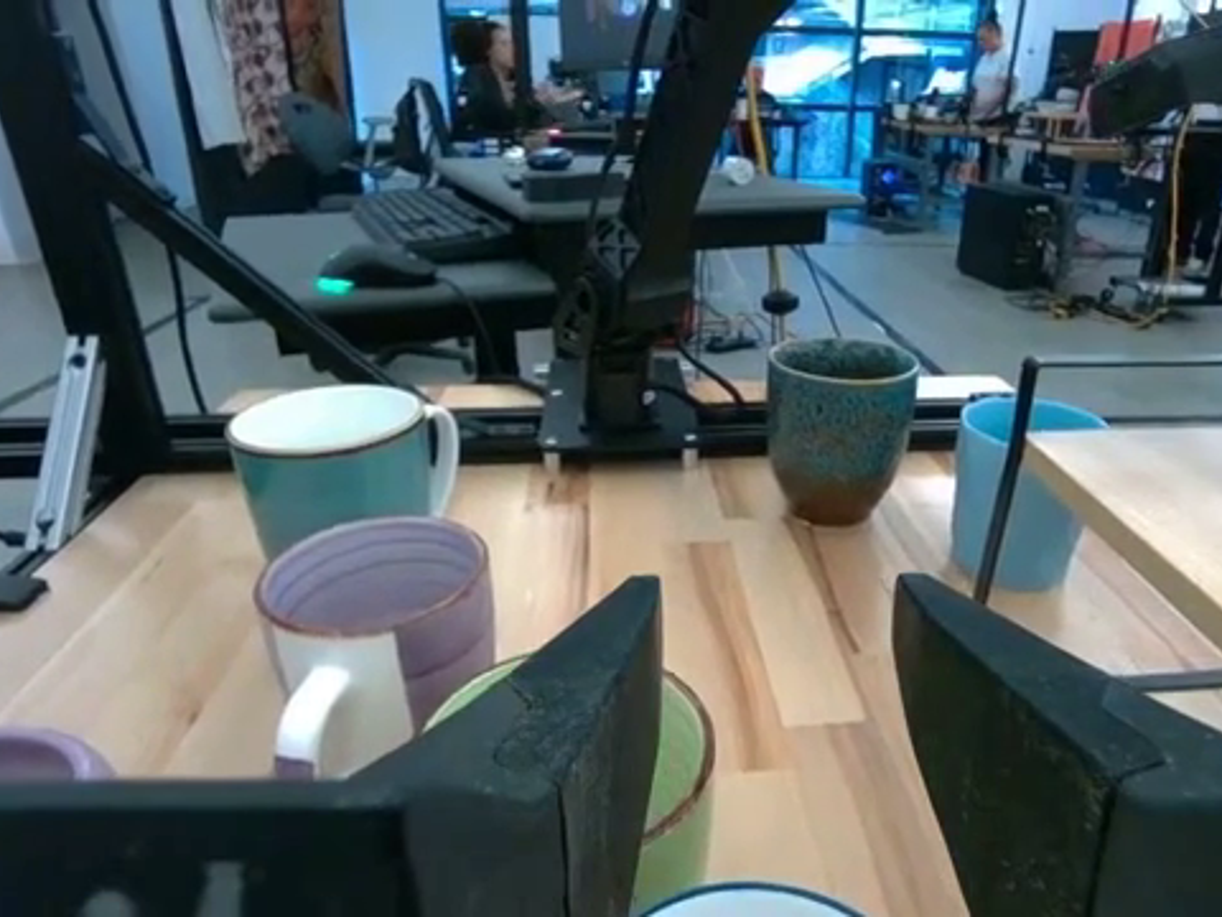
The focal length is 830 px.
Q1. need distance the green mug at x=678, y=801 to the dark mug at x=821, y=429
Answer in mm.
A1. 333 mm.

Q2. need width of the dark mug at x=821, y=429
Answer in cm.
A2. 9.0 cm.

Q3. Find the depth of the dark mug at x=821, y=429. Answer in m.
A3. 0.530 m.

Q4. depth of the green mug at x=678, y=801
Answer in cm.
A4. 22.7 cm.

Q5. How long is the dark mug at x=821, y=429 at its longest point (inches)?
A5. 5.1 in.

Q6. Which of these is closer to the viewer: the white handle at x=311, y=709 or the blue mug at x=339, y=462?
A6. The white handle.

